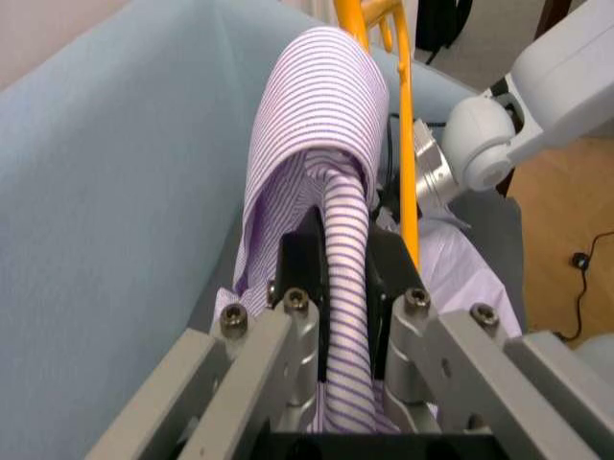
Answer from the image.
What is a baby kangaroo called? A joey
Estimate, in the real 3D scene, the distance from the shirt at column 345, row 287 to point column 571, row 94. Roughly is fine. The straight-line distance between the shirt at column 345, row 287 and point column 571, row 94 is 0.37 m.
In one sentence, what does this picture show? It shows a close view from a robot gripper handling striped fabric, with a second, white robot arm nearby.
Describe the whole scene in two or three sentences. A gripper with grey metal linkages and black fingers is at a piece of purple and white striped fabric, which bulges up between and beyond the fingers. A light blue surface fills the left side, while a yellow-orange frame and a white robot arm are on the right. A brown floor with a black cable is visible at the far right.
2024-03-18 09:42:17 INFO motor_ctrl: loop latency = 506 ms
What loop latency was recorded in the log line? The recorded loop latency was 506 ms.
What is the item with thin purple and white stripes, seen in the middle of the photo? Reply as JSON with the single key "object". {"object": "striped cloth"}
